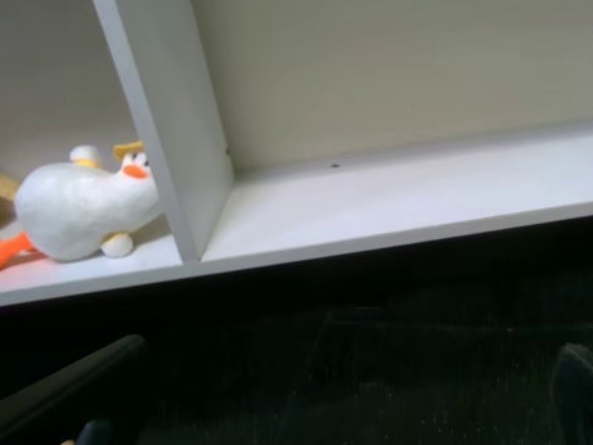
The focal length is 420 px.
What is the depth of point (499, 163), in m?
0.40
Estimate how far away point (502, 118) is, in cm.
45.5
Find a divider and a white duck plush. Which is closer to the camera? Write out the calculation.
Divider: at (144, 8), depth ≈ 26.4 cm
White duck plush: at (85, 205), depth ≈ 29.8 cm
Depths: 26.4 < 29.8
Answer: divider
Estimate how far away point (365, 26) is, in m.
0.39
